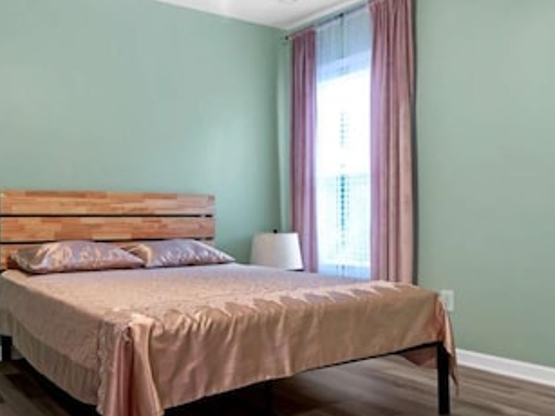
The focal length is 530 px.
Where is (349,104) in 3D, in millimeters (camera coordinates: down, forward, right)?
(-848, 4501, 543)

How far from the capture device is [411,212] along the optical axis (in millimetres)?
3996

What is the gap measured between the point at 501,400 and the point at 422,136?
5.99 ft

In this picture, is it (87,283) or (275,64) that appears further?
(275,64)

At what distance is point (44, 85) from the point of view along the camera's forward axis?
11.7 feet

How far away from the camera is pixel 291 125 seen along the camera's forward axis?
4.94 m

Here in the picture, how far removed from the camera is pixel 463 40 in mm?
3839

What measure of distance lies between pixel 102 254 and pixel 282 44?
9.25 feet

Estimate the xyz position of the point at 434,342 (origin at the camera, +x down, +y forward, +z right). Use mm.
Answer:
(666, 2798, 741)

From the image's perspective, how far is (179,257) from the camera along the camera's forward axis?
374cm

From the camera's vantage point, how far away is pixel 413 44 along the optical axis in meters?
4.06

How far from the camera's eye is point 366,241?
14.4 ft

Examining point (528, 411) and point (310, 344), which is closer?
point (310, 344)

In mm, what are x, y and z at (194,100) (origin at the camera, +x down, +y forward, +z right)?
(-923, 4474, -738)

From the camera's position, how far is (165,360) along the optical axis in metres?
1.82

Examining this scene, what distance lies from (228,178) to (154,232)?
3.09 ft

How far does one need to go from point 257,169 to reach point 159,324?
323 centimetres

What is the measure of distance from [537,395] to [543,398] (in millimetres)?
60

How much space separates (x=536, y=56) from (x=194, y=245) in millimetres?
2482

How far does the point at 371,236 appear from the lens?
4.23m

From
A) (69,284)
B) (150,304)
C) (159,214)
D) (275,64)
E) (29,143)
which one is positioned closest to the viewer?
(150,304)

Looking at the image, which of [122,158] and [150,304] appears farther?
[122,158]

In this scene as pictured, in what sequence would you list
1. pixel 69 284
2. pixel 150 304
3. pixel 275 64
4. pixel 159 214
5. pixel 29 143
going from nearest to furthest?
pixel 150 304 → pixel 69 284 → pixel 29 143 → pixel 159 214 → pixel 275 64
